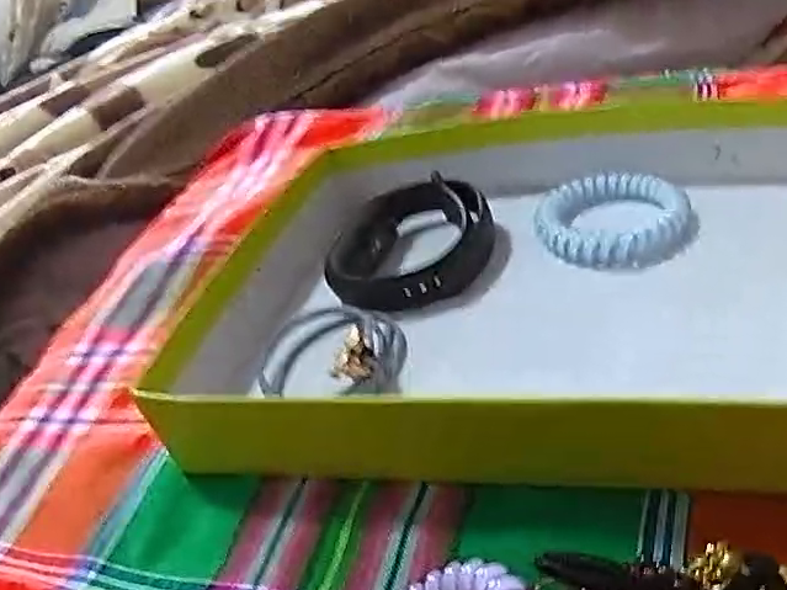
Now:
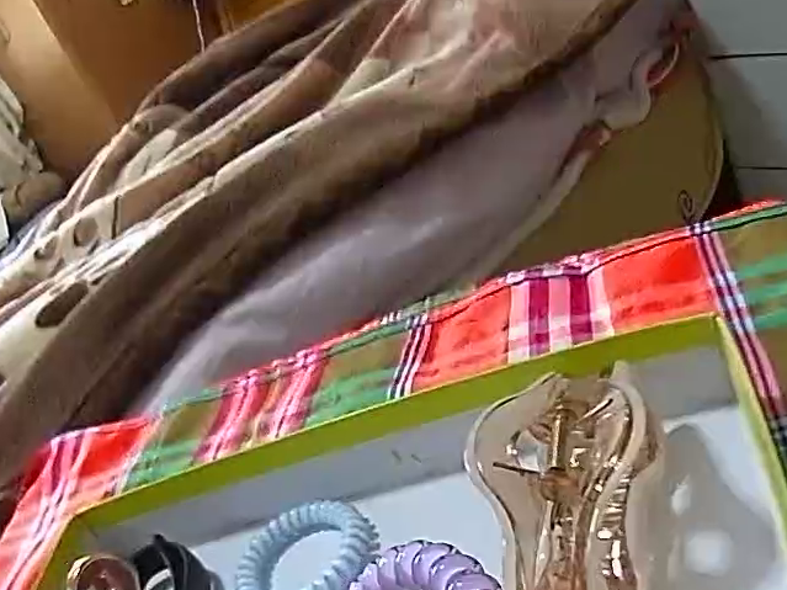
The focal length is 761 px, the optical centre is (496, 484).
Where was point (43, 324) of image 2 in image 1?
[204, 63]
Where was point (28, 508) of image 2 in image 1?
[213, 180]
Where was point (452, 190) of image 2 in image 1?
[677, 21]
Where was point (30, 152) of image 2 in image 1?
out of view
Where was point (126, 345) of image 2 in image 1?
[329, 70]
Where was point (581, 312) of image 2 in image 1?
out of view
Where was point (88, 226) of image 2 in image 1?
out of view
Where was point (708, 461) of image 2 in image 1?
out of view
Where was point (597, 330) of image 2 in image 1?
out of view
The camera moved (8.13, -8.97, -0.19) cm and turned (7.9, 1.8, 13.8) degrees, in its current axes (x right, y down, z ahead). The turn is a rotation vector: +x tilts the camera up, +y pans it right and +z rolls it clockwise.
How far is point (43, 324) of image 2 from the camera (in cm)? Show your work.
Same point in image 1: (204, 63)
Lens distortion: too large to triangulate
Depth by eye ≈ 74.1 cm
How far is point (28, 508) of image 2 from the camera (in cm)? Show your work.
Same point in image 1: (213, 180)
Lens distortion: too large to triangulate
Depth by eye ≈ 39.5 cm
